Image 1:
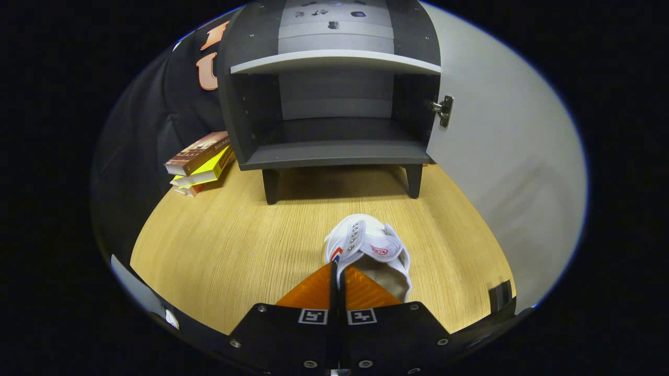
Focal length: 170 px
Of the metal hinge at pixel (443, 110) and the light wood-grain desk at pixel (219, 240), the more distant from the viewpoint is the light wood-grain desk.
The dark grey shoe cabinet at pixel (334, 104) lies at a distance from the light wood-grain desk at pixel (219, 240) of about 525 mm.
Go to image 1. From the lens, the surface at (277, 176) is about 347 mm away.
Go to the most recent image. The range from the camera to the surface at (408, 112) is 363 mm.
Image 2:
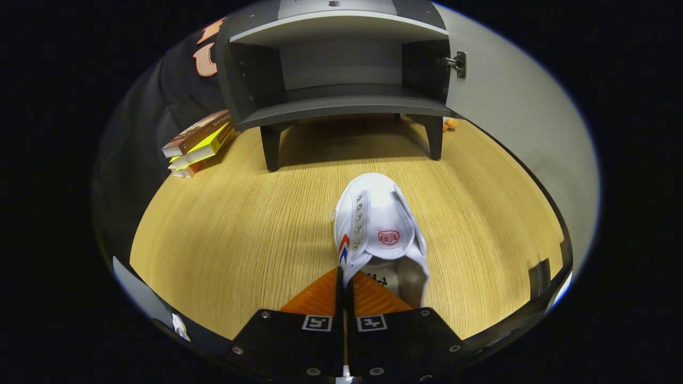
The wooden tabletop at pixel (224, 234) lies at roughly 223 mm from the camera.
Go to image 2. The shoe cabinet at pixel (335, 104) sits 216 mm from the camera.
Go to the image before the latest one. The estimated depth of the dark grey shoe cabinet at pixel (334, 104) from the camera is 468 mm.
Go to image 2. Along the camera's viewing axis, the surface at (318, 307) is 83 mm out.
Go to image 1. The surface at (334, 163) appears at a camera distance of 275 mm.
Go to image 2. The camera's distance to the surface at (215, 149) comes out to 331 mm.
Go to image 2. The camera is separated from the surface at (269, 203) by 261 mm.
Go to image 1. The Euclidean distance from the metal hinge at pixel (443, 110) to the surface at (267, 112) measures 375 mm.
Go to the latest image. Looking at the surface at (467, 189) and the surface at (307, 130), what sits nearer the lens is the surface at (467, 189).
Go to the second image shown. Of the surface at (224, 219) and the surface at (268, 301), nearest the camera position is the surface at (268, 301).
